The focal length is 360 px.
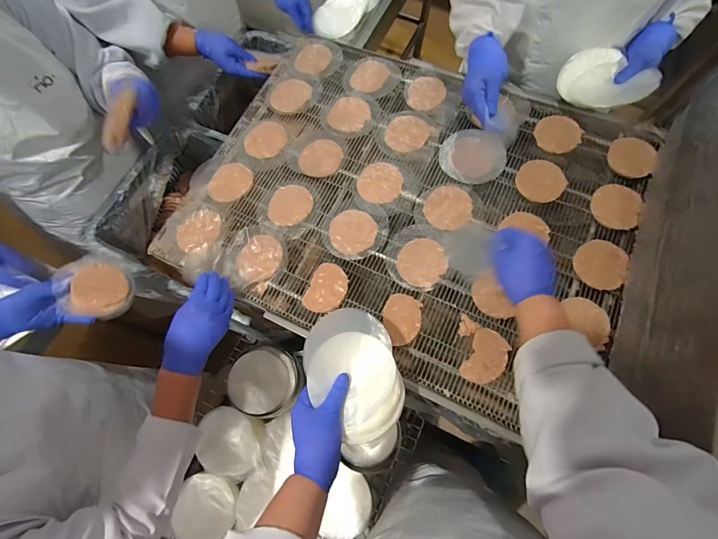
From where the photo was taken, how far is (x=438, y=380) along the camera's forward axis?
563 mm

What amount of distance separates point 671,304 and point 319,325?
442 mm

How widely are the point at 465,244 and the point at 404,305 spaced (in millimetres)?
140

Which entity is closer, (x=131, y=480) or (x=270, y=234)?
(x=131, y=480)

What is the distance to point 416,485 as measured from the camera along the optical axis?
2.237 feet

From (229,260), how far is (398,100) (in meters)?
0.471

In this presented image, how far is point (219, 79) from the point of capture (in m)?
0.968

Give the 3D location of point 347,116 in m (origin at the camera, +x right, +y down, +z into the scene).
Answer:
(-0.023, -0.312, 0.734)

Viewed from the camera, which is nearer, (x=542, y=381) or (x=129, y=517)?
(x=542, y=381)

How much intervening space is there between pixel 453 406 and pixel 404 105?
1.907 feet

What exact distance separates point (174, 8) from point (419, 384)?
3.102 ft

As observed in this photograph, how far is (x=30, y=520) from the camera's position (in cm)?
42.0

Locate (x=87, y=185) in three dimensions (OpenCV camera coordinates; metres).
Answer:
(-0.634, -0.197, 0.842)

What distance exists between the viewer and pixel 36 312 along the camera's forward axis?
63.3cm

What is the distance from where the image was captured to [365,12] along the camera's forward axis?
3.747 feet

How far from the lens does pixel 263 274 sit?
25.00 inches

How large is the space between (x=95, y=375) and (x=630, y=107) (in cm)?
271.3

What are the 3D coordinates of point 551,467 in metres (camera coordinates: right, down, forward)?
(0.189, 0.194, 0.355)

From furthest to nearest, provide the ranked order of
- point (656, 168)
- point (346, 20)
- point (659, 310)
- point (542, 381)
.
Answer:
point (346, 20) > point (656, 168) > point (659, 310) > point (542, 381)

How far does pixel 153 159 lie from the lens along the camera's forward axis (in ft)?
2.894

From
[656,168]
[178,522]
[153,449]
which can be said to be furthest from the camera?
[178,522]

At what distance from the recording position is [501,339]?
0.559 m

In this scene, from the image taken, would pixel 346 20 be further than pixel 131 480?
Yes
